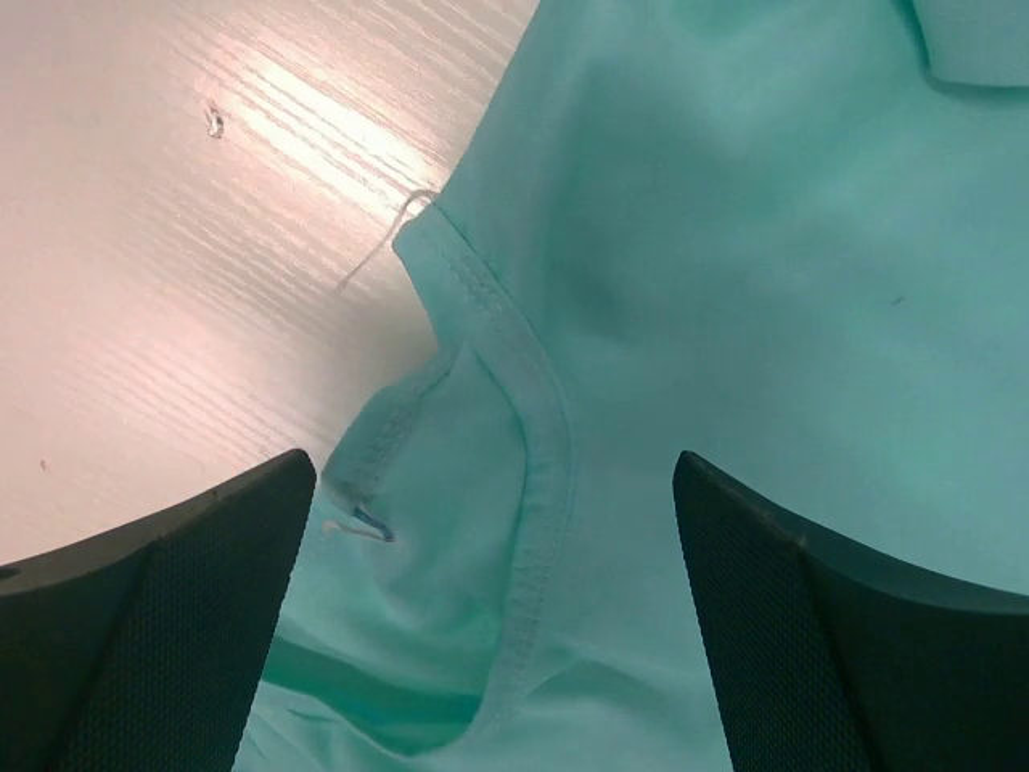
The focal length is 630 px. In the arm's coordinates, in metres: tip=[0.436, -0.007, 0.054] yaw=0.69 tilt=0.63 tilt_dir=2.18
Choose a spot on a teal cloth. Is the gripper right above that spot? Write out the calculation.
Teal cloth: pixel (727, 234)
Where the gripper would land: (486, 414)
Gap right in the picture ≈ 0.068 m
Gap up in the picture ≈ 0.053 m
Picture right, in the arm's axes = (cos(yaw), sin(yaw)) = (cos(0.69), sin(0.69)) = (0.771, 0.637)
Picture up, in the arm's axes = (-sin(yaw), cos(yaw)) = (-0.637, 0.771)
Move = gap right · picture right + gap up · picture up = 0.068 · (0.771, 0.637) + 0.053 · (-0.637, 0.771) = (0.019, 0.084) m
Goal = tip + move = (0.436, -0.007) + (0.019, 0.084) = (0.455, 0.077) m
Length of the move = √(0.019² + 0.084²) = 0.086 m
Lined up (within 0.02 m)? 0.086 ≥ 0.02, so no
